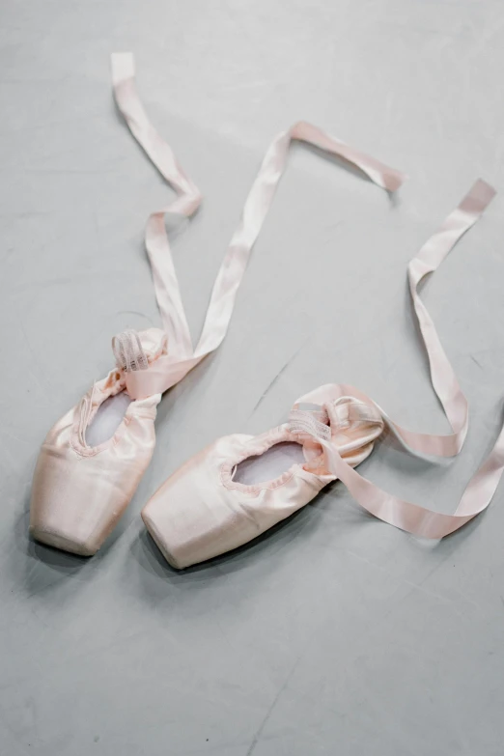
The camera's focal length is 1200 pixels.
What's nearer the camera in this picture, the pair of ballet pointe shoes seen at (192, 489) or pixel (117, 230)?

pair of ballet pointe shoes seen at (192, 489)

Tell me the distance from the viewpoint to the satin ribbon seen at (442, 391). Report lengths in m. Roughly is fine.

0.91

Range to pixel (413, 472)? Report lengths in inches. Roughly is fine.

34

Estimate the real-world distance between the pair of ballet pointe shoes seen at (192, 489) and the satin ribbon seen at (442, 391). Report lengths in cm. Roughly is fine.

21

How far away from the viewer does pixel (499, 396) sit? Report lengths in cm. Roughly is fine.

91

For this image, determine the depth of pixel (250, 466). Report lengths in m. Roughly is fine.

0.85

